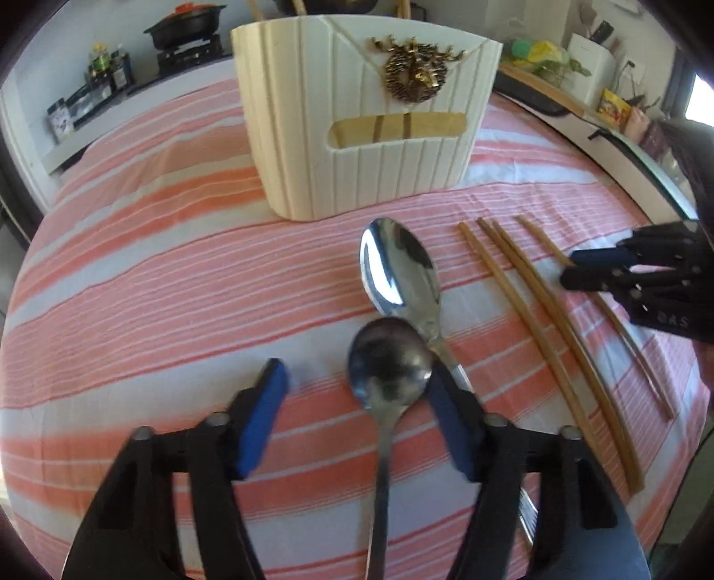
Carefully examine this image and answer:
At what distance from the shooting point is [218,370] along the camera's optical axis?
0.387ft

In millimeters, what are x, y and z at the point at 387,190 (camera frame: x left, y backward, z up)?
(-22, -174, 70)

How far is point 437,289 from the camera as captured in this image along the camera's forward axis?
0.136m

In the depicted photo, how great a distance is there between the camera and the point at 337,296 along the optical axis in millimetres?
143

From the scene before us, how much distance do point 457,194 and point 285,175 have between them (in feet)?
0.428

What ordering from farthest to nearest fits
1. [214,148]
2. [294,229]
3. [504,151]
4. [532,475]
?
[504,151]
[214,148]
[294,229]
[532,475]

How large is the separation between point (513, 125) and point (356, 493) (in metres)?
0.469

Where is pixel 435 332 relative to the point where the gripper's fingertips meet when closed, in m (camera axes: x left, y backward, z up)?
(-0.040, 0.000, 0.017)

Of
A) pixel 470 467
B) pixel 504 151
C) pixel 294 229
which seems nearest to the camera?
pixel 470 467

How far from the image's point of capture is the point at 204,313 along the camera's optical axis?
0.438 feet

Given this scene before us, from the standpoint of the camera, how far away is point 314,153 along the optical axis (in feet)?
0.429

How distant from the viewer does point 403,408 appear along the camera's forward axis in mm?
103

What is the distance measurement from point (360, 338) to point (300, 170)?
95 millimetres

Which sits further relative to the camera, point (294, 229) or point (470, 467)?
point (294, 229)

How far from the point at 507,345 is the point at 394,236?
8.4cm

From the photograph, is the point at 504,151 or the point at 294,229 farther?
the point at 504,151

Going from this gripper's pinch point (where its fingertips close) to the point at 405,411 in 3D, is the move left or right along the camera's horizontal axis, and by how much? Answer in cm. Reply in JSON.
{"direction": "right", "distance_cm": 2.3}

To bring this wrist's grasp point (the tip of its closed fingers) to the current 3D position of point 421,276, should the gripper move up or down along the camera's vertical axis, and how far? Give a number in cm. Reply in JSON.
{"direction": "up", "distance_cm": 4.4}

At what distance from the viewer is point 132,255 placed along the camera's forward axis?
0.152 m

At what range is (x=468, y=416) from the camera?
74 millimetres

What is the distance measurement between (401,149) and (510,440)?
0.158 m

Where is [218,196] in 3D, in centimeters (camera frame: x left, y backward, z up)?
(10.4, -18.3, 7.6)

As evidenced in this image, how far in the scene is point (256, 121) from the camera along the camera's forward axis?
0.401 ft

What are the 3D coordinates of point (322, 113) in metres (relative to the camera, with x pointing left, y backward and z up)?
(0.016, -0.112, 0.088)

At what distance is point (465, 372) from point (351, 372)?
5.7 centimetres

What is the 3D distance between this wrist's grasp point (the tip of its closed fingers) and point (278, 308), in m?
0.048

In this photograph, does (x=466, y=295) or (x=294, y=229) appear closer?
(x=466, y=295)
